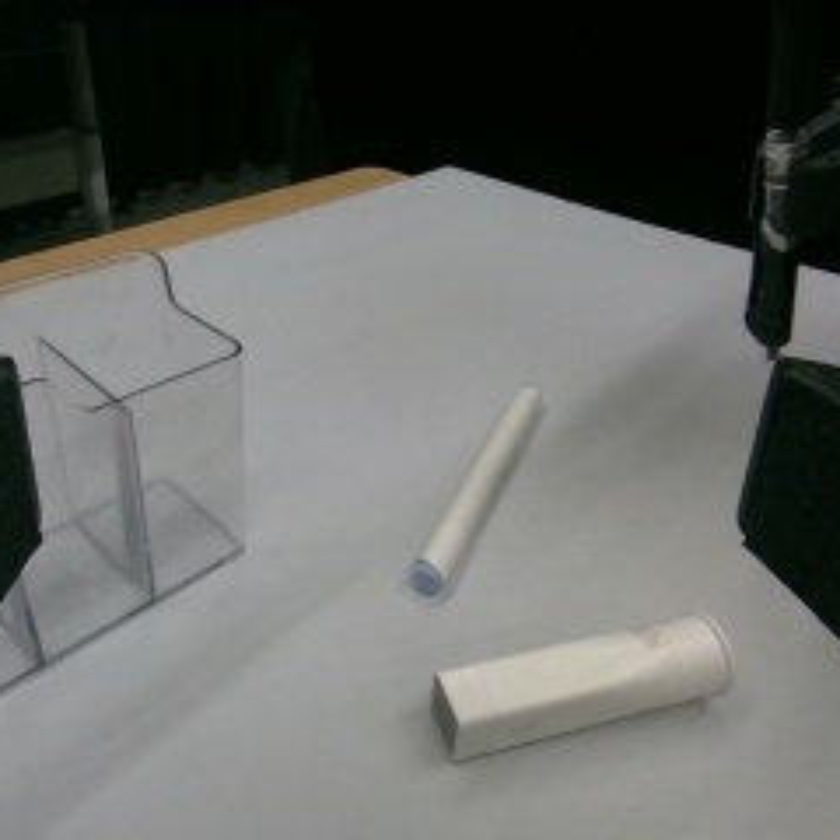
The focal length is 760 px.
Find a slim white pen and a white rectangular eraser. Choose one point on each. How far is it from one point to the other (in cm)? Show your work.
Slim white pen: pixel (449, 544), depth ≈ 28.1 cm
White rectangular eraser: pixel (509, 701), depth ≈ 21.7 cm
Offset across the image ≈ 3.5 cm
Depth offset = 28.1 − 21.7 = 6.4 cm
Distance = √(offset across the image² + depth offset²) = √(3.5² + 6.4²) = 7.3 cm
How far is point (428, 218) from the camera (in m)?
0.60
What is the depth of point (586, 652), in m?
0.23
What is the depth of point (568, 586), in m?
0.28
